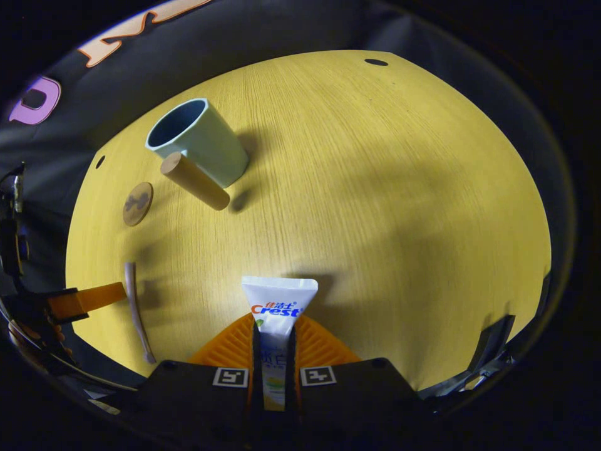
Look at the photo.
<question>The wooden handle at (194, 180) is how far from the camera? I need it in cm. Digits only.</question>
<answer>14.0</answer>
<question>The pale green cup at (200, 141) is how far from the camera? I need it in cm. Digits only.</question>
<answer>14.9</answer>
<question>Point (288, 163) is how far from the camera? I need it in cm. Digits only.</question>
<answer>21.7</answer>
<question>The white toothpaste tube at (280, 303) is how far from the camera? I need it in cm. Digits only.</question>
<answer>11.3</answer>
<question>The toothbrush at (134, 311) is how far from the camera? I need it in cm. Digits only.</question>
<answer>18.8</answer>
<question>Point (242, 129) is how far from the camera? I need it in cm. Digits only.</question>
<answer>25.4</answer>
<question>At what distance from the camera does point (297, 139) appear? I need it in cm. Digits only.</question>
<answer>22.7</answer>
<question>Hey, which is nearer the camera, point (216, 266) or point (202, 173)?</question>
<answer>point (202, 173)</answer>
